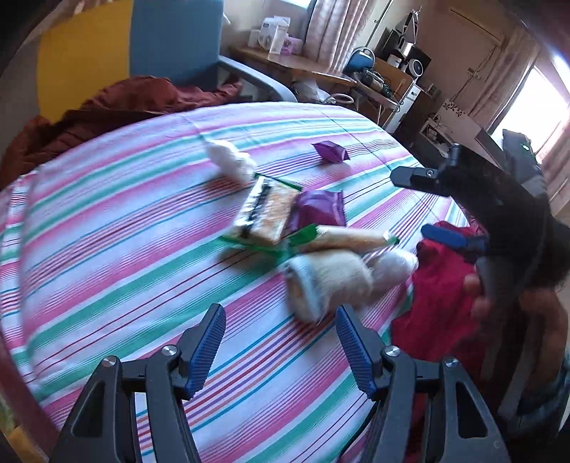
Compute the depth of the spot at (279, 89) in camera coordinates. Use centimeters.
53.3
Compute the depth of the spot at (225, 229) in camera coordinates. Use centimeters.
21.8
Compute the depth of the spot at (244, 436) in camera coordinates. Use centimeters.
12.0
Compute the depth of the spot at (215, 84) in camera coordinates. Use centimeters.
70.2
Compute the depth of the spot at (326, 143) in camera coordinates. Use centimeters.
32.0
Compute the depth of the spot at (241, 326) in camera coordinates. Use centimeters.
17.1
